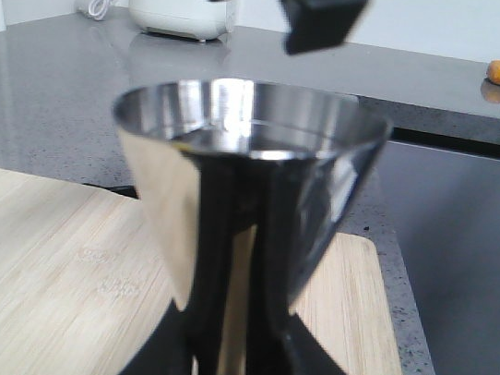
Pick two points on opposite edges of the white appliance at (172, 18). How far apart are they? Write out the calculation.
Physical span ≈ 20.7 cm
Opposite edges: (133, 18), (234, 18)
Apparent span = 234 − 133 = 101 px
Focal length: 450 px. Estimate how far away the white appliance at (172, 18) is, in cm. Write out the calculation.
Distance from the camera = focal length × physical span / apparent span = 450 × 20.7 / 101 = 92.2 cm
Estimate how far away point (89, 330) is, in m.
0.19
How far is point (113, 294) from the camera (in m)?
0.21
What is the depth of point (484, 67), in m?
1.04
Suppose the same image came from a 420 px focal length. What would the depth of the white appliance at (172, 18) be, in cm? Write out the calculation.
Distance from the camera = focal length × physical span / apparent span = 420 × 20.7 / 101 = 86.1 cm
